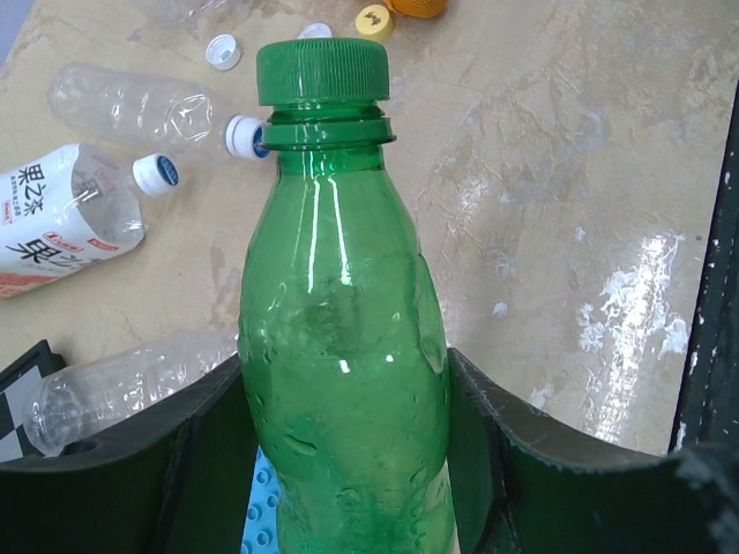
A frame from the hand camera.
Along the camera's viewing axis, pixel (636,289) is 10.7 inches out.
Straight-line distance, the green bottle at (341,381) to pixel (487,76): 12.0 inches.
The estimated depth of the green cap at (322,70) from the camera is 3.5 inches.
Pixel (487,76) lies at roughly 13.1 inches from the camera.
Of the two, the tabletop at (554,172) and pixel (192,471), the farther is the tabletop at (554,172).
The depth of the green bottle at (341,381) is 3.9 inches.
